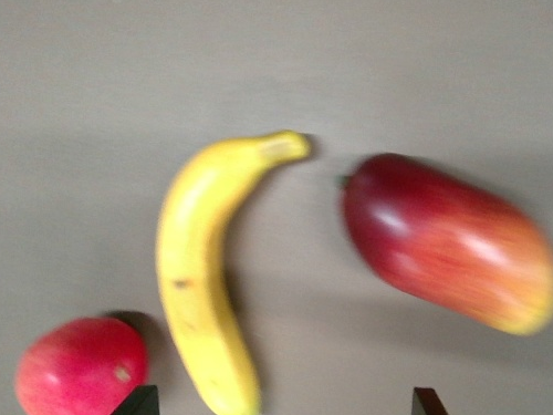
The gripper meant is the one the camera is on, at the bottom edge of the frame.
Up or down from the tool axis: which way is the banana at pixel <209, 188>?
Up.
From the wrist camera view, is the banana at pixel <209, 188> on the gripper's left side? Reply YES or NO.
YES.
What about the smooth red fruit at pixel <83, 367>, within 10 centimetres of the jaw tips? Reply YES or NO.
NO.
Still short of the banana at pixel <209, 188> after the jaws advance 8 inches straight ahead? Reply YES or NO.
NO.
